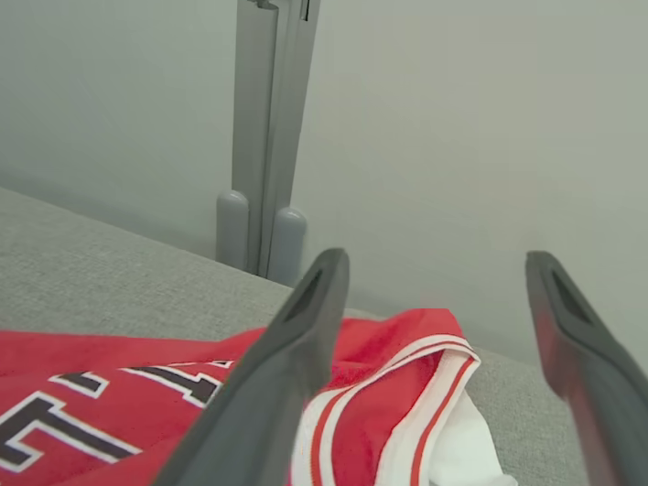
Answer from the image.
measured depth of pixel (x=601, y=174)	44.1 cm
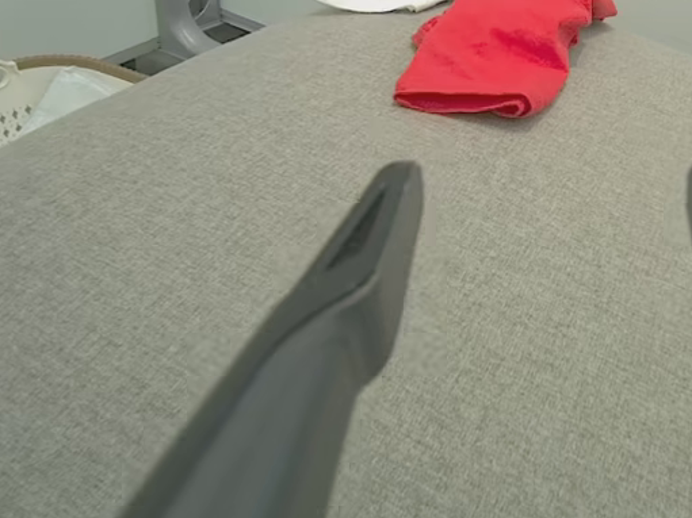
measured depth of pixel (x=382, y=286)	8.6 cm
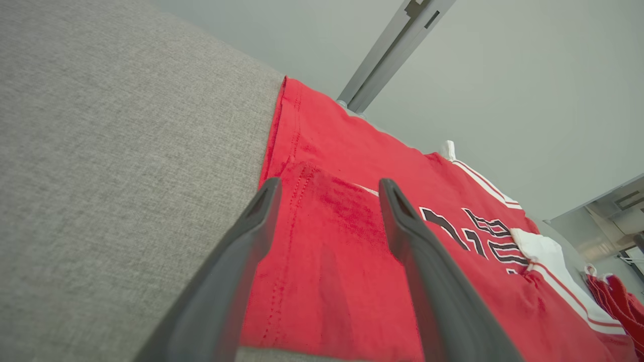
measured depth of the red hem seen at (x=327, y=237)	15.0 cm
